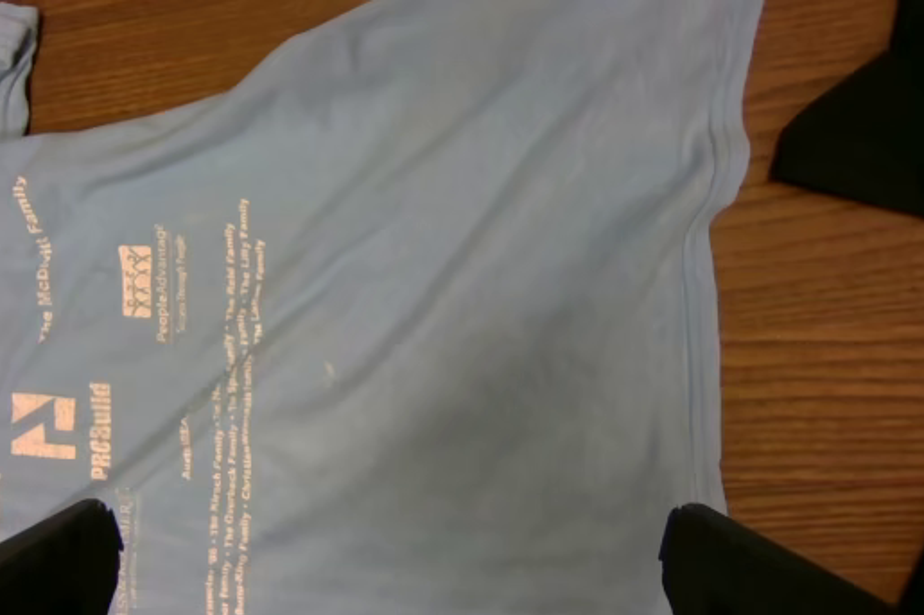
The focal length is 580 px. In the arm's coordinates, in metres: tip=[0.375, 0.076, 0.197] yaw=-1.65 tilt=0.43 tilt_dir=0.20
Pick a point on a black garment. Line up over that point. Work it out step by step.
Black garment: at (874, 144)
Spot straight below the gripper: (443, 384)
Error right in the picture ~ 0.195 m
Error up in the picture ~ 0.114 m
Picture right, in the arm's axes = (cos(yaw), sin(yaw)) = (cos(-1.65), sin(-1.65)) = (-0.079, -0.997)
Picture up, in the arm's axes = (-sin(yaw), cos(yaw)) = (0.997, -0.079)
Move = error right * picture right + error up * picture up = 0.195 * (-0.079, -0.997) + 0.114 * (0.997, -0.079) = (0.098, -0.203) m
Target = tip + move = (0.375, 0.076) + (0.098, -0.203) = (0.473, -0.127) m
Distance to move = sqrt(0.098**2 + (-0.203)**2) = 0.225 m
Lined up to begin with (within 0.02 m)? 0.225 >= 0.02, so no
